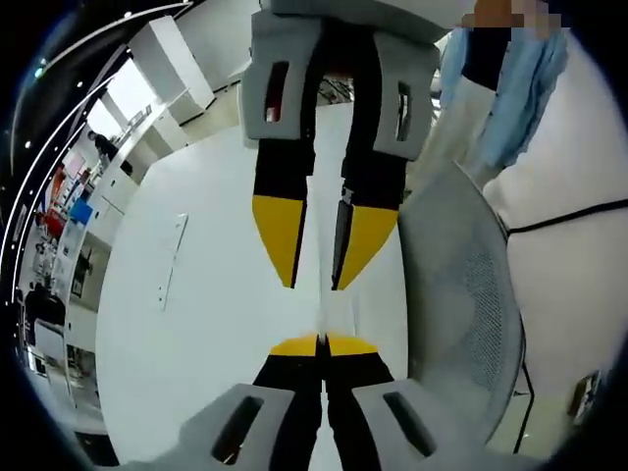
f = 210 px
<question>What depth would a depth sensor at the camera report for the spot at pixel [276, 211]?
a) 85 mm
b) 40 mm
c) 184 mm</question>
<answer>a)</answer>
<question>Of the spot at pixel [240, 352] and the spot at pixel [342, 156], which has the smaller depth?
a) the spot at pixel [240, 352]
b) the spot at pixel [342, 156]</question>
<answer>a)</answer>
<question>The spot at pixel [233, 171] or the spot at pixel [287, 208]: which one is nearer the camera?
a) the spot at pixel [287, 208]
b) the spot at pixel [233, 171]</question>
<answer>a)</answer>
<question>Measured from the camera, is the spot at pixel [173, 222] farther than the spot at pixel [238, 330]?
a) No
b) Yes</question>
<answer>b)</answer>
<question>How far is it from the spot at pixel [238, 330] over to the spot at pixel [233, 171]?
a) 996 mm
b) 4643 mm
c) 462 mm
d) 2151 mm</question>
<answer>c)</answer>
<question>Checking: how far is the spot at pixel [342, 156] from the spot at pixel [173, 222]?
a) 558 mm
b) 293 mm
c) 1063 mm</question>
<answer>a)</answer>
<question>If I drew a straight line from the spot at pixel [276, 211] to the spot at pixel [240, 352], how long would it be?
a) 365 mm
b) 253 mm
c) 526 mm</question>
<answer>a)</answer>
